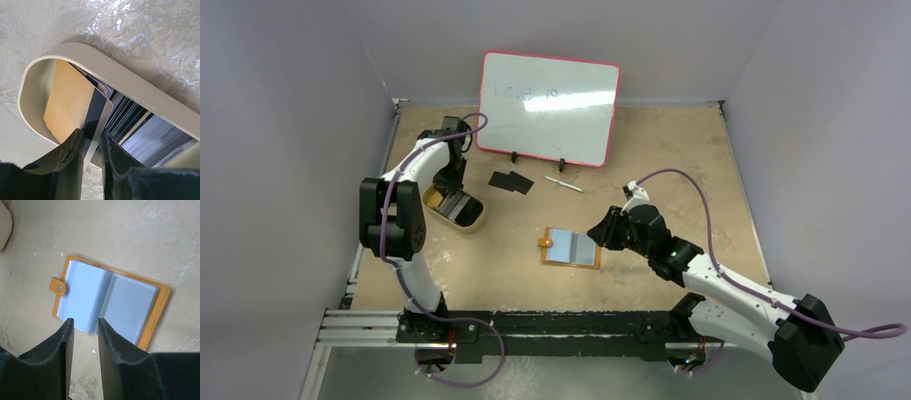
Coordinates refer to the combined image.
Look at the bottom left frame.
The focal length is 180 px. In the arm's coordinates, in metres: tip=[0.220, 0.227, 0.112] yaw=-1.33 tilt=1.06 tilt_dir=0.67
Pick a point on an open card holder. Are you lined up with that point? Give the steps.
Open card holder: pixel (124, 305)
Going straight down, the gripper lands at: (130, 316)
Offset right in the picture ~ -0.007 m
Offset up in the picture ~ 0.013 m
Picture right, in the arm's axes = (cos(yaw), sin(yaw)) = (cos(-1.33), sin(-1.33)) = (0.238, -0.971)
Picture up, in the arm's axes = (-sin(yaw), cos(yaw)) = (0.971, 0.238)
Move = offset right * picture right + offset up * picture up = -0.007 * (0.238, -0.971) + 0.013 * (0.971, 0.238) = (0.011, 0.010) m
Target = tip + move = (0.220, 0.227) + (0.011, 0.010) = (0.231, 0.237) m
Distance to move = sqrt(0.011**2 + 0.010**2) = 0.015 m
Lined up (within 0.02 m)? 0.015 < 0.02, so yes
